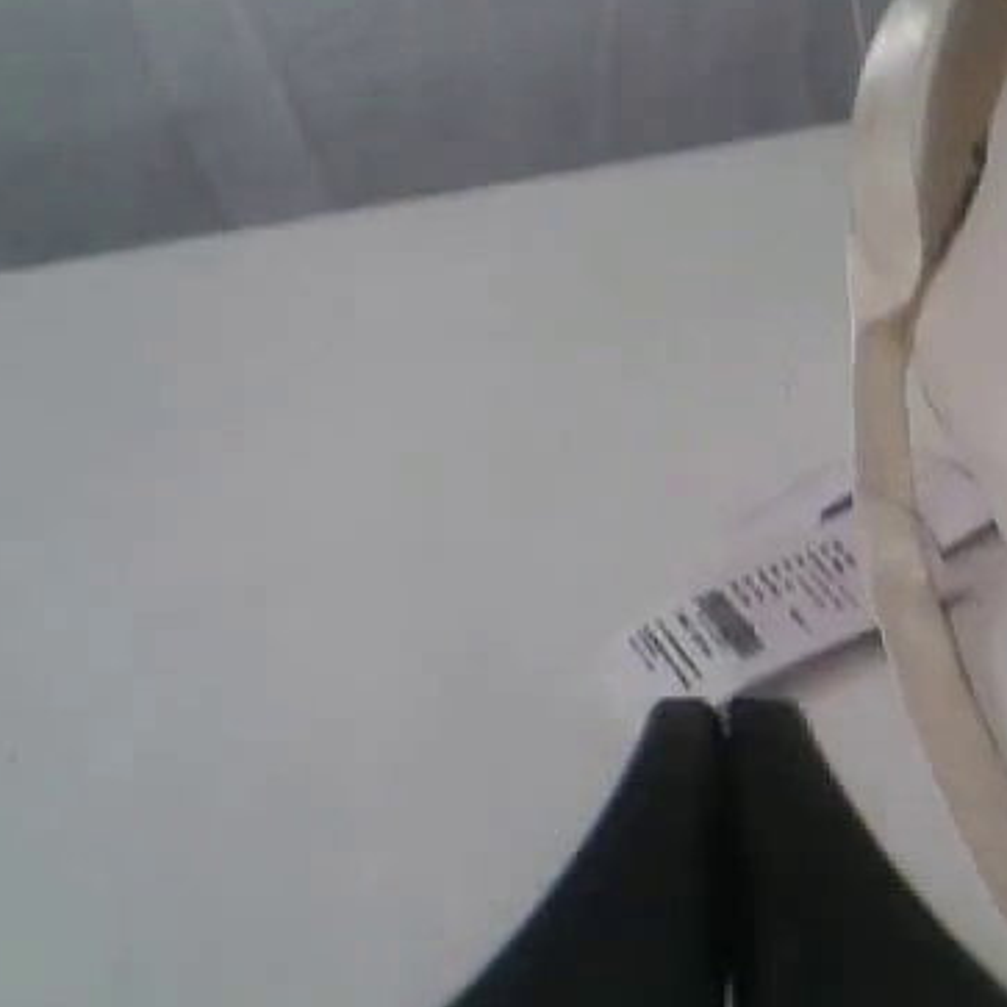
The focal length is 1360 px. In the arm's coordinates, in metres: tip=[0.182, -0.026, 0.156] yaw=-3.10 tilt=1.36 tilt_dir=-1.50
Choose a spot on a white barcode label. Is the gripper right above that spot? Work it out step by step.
White barcode label: pixel (783, 583)
Going straight down, the gripper lands: below the picture
Gap right in the picture ≈ 0.003 m
Gap up in the picture ≈ 0.222 m
Picture right, in the arm's axes = (cos(yaw), sin(yaw)) = (cos(-3.10), sin(-3.10)) = (-0.999, -0.042)
Picture up, in the arm's axes = (-sin(yaw), cos(yaw)) = (0.042, -0.999)
Move = gap right * picture right + gap up * picture up = 0.003 * (-0.999, -0.042) + 0.222 * (0.042, -0.999) = (0.006, -0.222) m
Target = tip + move = (0.182, -0.026) + (0.006, -0.222) = (0.188, -0.248) m
Length of the move = sqrt(0.006^2 + (-0.222)^2) = 0.222 m
Lined up (within 0.02 m)? 0.222 >= 0.02, so no
